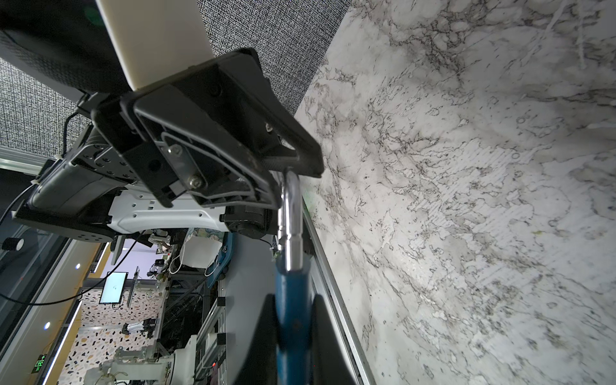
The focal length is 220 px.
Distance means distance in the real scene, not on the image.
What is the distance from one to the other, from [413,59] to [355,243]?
0.26m

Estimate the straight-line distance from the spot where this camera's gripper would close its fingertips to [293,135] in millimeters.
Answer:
71

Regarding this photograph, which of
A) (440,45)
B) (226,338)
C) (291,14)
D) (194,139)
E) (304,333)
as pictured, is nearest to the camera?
(304,333)

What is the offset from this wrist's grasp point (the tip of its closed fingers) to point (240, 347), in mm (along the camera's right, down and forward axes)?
(-154, 351, 471)

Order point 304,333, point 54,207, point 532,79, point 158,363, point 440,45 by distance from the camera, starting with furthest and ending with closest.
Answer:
point 158,363 → point 54,207 → point 440,45 → point 532,79 → point 304,333

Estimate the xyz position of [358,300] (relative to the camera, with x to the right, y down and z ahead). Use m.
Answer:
(0.081, 0.148, 0.294)

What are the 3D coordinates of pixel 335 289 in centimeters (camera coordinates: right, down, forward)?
(5.6, 15.2, 33.4)

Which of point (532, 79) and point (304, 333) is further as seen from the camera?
point (532, 79)

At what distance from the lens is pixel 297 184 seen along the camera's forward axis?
0.264 ft

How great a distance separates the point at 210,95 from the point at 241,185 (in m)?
0.05

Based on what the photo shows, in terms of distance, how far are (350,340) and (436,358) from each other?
112mm

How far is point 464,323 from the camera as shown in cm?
19.4

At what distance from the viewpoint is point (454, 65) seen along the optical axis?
0.26m

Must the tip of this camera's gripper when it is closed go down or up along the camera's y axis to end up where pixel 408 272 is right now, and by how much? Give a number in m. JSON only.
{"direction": "down", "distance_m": 0.043}

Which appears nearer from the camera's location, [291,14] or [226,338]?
[291,14]

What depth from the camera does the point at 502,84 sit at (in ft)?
0.69

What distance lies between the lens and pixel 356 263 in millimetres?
310

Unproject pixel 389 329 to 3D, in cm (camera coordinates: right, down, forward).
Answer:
(10.4, 15.7, 25.0)

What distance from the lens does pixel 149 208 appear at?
1.231 feet

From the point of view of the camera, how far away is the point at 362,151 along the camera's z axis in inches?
13.79

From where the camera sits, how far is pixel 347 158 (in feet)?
1.24

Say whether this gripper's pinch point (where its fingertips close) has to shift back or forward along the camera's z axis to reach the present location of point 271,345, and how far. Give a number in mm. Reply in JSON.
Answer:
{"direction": "back", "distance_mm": 28}

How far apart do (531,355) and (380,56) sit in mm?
382

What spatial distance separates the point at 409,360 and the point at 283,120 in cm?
26.7

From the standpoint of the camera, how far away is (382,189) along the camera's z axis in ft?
0.99

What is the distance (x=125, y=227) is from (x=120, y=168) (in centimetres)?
19.6

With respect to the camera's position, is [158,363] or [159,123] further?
[158,363]
